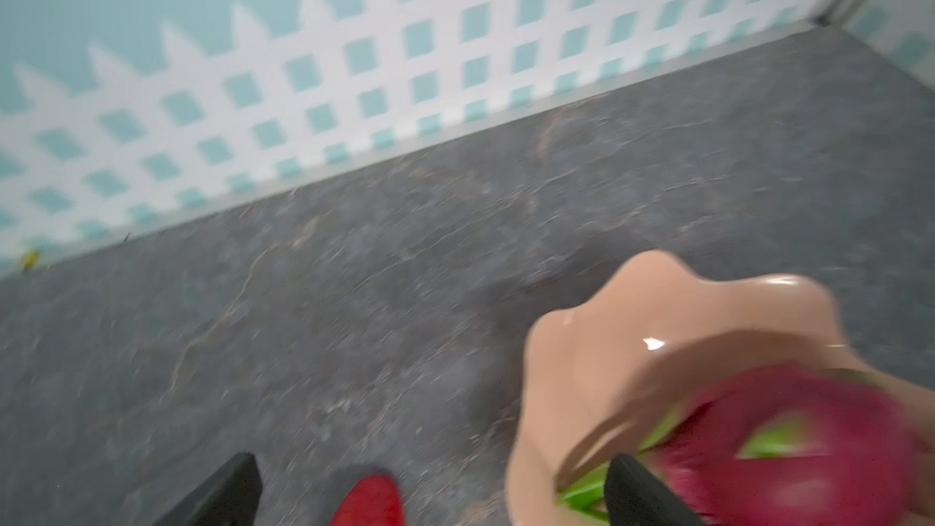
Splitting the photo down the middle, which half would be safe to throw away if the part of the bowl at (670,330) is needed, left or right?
left
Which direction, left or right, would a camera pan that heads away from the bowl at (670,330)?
left
